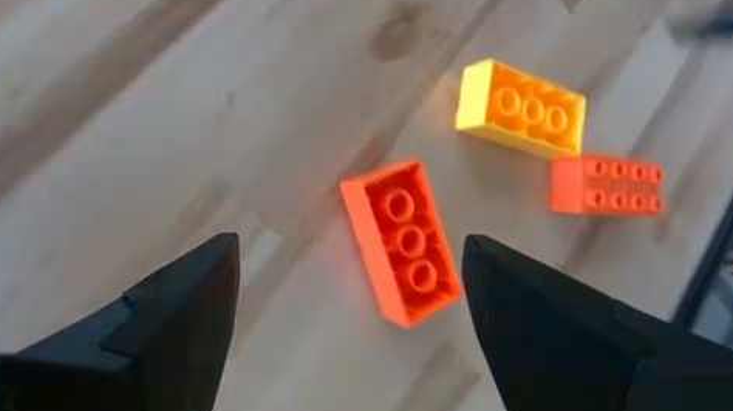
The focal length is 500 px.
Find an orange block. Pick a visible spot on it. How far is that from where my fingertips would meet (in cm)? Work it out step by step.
Where the fingertips would meet: at (360, 260), depth: about 11.0 cm
Orange block: at (398, 229), depth: about 21.1 cm
Forward = object depth - fingertip depth = 21.1 - 11.0 = 10.1 cm
Right of the fingertips: about 2.5 cm
Down from the fingertips: about 0.5 cm
Distance = sqrt(forward^2 + right^2 + down^2) = sqrt(10.1^2 + 2.5^2 + 0.5^2) = 10.4 cm
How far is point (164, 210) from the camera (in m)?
0.195
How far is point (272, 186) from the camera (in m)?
0.212
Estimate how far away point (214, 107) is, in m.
0.204
